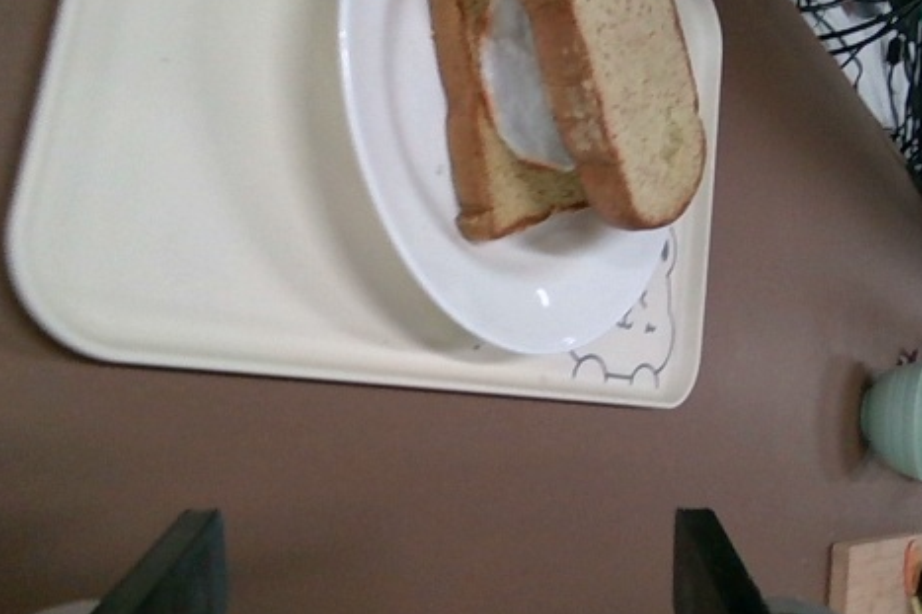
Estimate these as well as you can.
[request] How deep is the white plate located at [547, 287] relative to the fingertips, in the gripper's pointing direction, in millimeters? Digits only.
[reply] 192
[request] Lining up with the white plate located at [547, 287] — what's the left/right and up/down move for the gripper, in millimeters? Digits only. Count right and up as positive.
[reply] (32, 22)
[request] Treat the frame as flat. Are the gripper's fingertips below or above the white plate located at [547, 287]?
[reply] below
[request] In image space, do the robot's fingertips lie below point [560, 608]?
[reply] no
